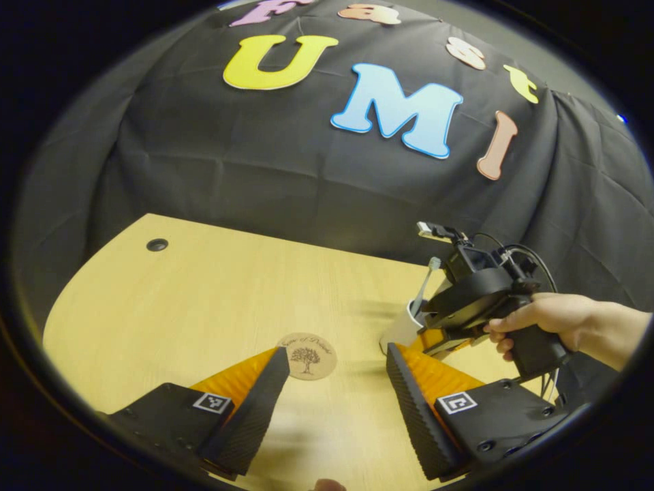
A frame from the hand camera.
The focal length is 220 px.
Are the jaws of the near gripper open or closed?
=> The jaws of the near gripper are open.
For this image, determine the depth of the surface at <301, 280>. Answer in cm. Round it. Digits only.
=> 52
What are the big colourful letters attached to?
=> the black curtain
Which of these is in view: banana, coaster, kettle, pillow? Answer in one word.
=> coaster
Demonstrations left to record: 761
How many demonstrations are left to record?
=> There are 761 demonstrations left to record.
